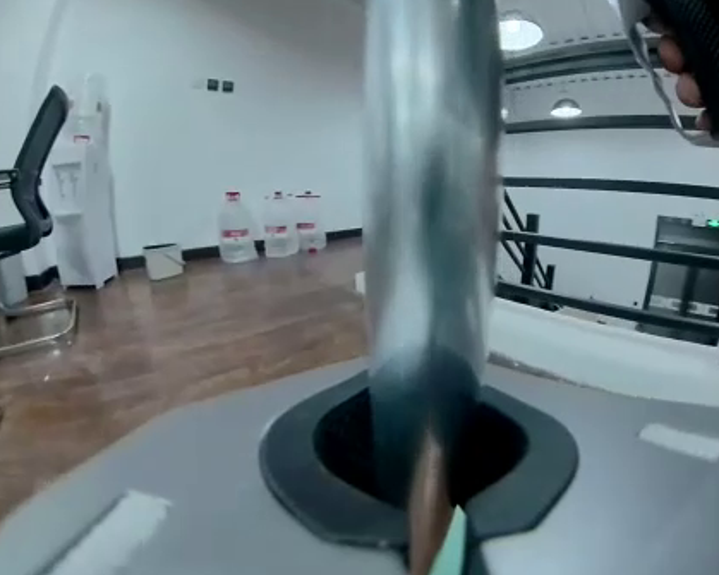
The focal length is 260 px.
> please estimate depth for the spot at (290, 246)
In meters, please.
2.037 meters
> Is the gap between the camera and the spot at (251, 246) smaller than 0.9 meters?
no
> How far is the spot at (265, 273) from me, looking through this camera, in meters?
1.608 meters
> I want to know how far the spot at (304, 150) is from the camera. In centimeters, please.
205.5 centimeters
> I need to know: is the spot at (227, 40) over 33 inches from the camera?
yes
